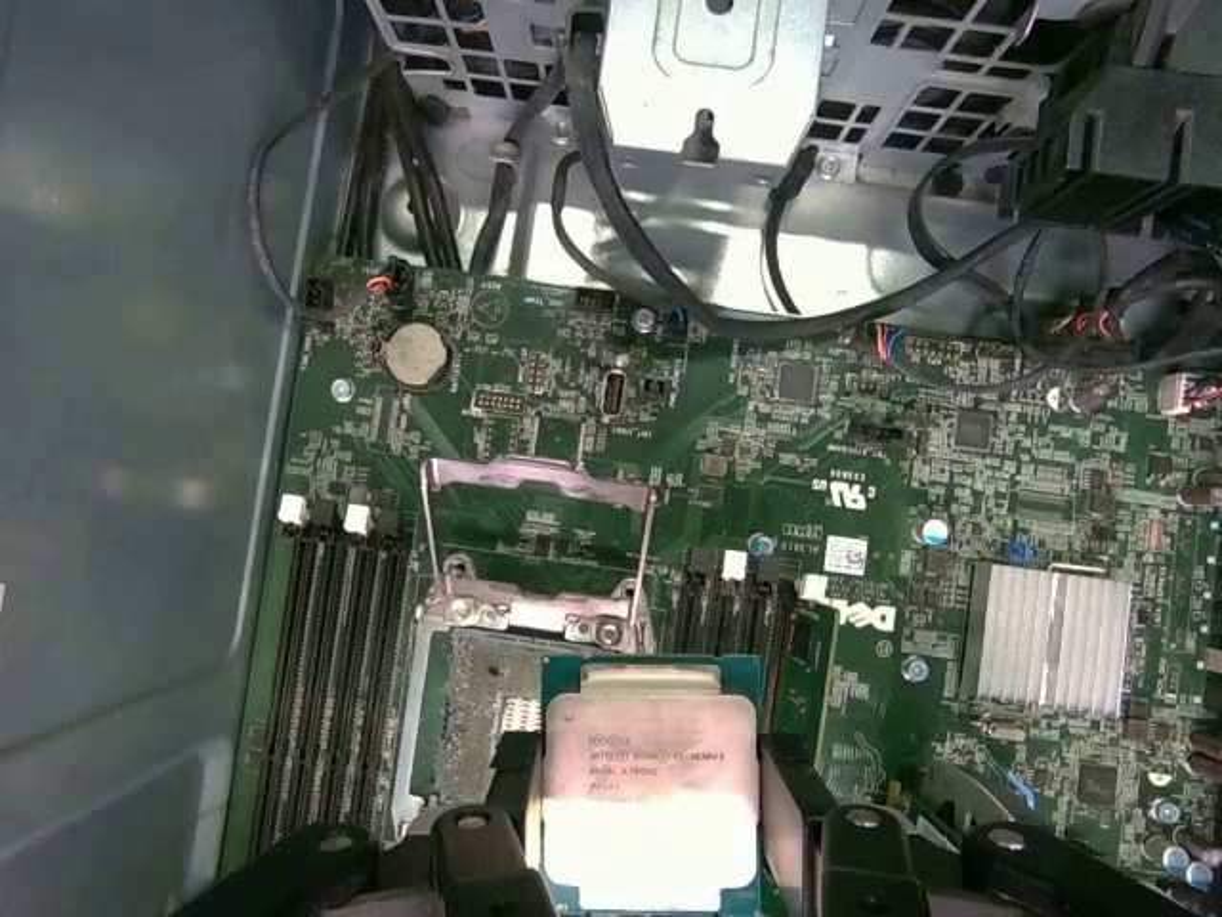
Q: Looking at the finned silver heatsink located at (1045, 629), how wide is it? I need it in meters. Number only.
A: 0.047
